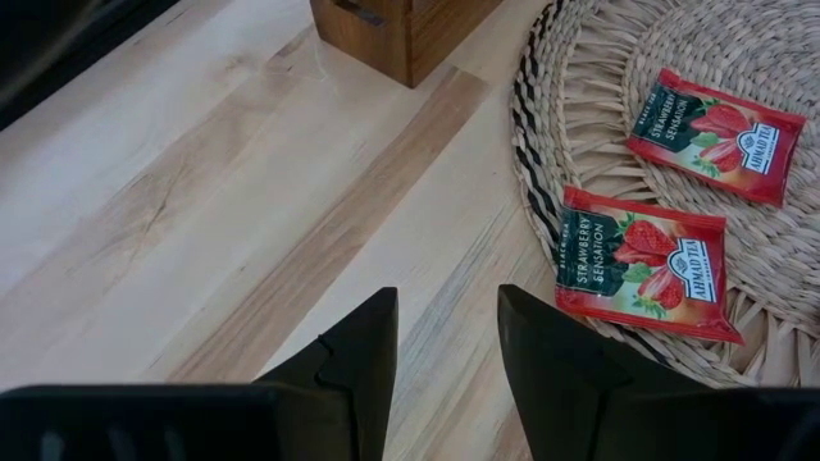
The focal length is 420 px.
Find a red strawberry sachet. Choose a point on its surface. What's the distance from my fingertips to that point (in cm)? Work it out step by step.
Where the fingertips would meet: at (450, 307), depth ≈ 11.0 cm
Red strawberry sachet: at (645, 260), depth ≈ 18.3 cm
Forward = object depth - fingertip depth = 18.3 - 11.0 = 7.3 cm
Right of the fingertips ≈ 9.3 cm
Down from the fingertips ≈ -0.8 cm
Straight-line distance = sqrt(forward^2 + right^2 + down^2) = sqrt(7.3^2 + 9.3^2 + (-0.8)^2) = 11.8 cm
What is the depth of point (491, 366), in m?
0.176
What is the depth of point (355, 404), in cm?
6.0
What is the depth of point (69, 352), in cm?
18.1
